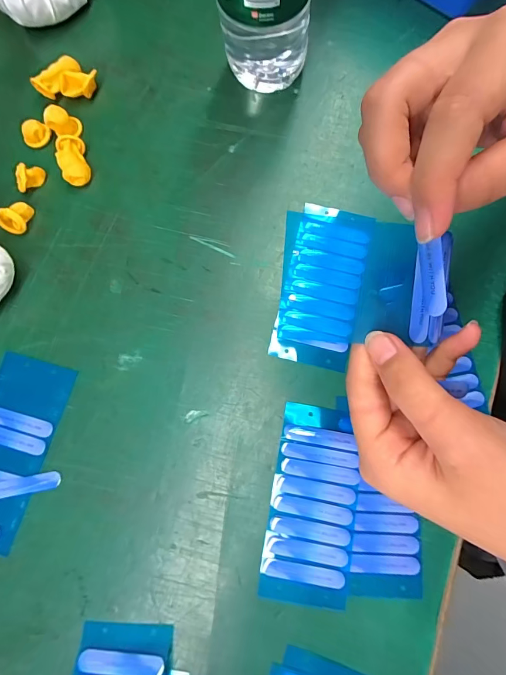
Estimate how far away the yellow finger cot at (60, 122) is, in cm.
28.5
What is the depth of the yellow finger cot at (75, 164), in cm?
28.3
